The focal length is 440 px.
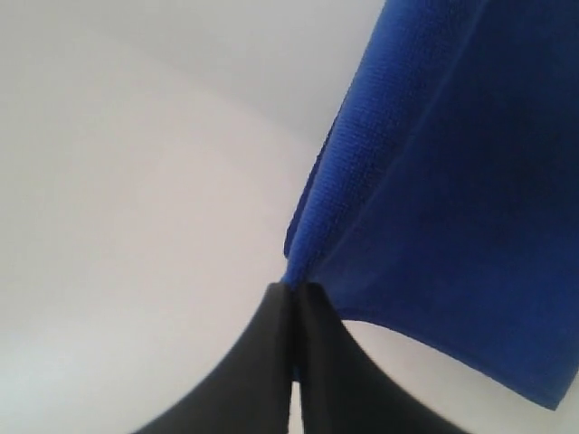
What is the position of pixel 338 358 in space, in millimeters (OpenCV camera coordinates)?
(9, 29, 80)

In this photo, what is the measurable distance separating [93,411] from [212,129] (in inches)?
7.59

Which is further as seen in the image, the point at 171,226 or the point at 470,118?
the point at 171,226

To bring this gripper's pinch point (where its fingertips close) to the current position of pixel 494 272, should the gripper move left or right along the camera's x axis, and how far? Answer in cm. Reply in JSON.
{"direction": "right", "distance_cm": 9.5}

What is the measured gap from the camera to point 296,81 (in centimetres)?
25.6

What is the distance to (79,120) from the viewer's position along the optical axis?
1.001 ft

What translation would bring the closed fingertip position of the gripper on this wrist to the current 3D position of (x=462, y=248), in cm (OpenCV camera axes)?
(8.1, -0.8, 9.3)

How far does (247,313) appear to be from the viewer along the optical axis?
0.26 m

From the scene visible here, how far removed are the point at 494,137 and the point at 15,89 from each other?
319 millimetres

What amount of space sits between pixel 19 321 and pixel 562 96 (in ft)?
1.15

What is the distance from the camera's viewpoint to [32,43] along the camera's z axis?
0.32m

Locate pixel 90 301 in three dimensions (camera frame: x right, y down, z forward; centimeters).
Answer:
(-12.9, 6.8, 29.2)

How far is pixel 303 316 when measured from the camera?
0.314 feet

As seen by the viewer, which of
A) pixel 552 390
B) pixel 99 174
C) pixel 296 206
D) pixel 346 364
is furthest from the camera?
pixel 99 174

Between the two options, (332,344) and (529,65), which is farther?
(529,65)

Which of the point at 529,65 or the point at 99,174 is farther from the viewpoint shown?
the point at 99,174

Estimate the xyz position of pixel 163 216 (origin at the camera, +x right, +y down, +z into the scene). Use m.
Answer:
(-0.078, 0.012, 0.280)

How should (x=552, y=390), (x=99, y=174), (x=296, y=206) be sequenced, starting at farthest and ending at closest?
(x=99, y=174)
(x=296, y=206)
(x=552, y=390)

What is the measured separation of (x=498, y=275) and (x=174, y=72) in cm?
22.0

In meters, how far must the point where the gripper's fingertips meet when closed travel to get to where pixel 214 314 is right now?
0.15

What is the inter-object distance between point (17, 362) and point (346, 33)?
302mm

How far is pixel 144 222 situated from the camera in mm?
284

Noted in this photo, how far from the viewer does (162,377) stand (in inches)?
10.66

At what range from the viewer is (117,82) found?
0.977ft

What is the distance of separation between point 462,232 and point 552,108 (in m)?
0.07

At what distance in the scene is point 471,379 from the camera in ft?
0.71

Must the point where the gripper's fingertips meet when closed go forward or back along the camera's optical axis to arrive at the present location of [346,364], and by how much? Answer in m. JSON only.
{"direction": "back", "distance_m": 0.042}
